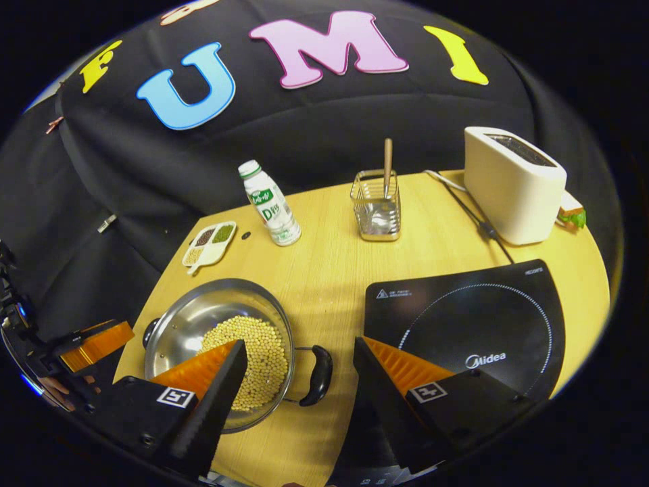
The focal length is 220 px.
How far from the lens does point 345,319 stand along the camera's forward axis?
0.292 metres

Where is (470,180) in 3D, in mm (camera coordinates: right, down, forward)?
(319, -154, 371)

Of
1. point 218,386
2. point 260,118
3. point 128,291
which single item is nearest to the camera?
point 218,386

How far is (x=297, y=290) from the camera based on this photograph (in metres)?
0.356

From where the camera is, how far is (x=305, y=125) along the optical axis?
1.763 feet

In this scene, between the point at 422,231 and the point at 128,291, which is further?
the point at 128,291

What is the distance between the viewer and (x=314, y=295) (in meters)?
0.339

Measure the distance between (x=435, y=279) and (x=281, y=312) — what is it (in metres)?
0.199

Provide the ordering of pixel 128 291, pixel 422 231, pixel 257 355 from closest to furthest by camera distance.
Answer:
pixel 257 355 < pixel 422 231 < pixel 128 291

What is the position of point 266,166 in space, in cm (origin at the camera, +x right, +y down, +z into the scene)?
(-17.6, -27.8, 63.0)

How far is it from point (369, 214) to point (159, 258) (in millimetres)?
999

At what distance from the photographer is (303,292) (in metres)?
0.349

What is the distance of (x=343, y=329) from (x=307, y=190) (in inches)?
21.23

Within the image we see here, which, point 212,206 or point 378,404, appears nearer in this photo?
point 378,404

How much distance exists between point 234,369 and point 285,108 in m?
0.650

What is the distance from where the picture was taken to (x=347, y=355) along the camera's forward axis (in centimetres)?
24.6

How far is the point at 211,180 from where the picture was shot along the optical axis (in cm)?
64.4

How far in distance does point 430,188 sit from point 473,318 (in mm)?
376

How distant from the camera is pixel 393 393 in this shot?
73mm

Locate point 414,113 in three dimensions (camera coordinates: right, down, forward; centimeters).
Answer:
(27.9, -42.8, 48.6)

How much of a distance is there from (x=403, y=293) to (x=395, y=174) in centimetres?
24.7

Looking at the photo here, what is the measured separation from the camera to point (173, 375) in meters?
0.072

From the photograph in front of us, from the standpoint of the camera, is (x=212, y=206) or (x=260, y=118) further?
(x=212, y=206)
